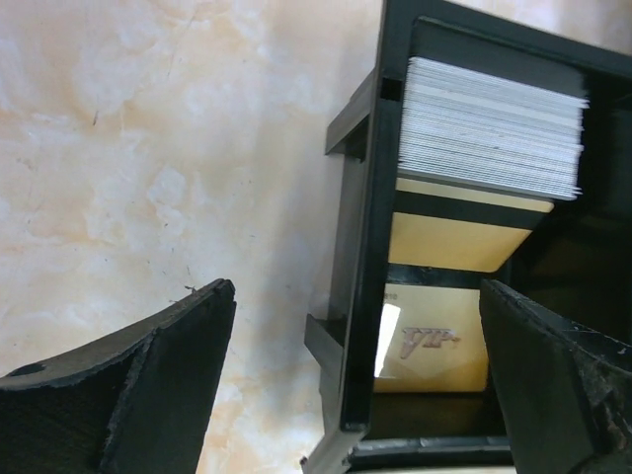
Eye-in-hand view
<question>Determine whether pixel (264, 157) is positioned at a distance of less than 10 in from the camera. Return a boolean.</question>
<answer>True</answer>
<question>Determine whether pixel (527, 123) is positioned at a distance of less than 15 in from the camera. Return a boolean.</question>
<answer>True</answer>
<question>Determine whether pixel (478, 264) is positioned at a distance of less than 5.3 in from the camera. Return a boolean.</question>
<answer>False</answer>
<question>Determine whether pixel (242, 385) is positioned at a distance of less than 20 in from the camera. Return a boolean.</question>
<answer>True</answer>
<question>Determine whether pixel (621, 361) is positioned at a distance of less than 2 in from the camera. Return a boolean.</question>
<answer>False</answer>
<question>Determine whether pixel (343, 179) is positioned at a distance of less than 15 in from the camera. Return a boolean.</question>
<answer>True</answer>
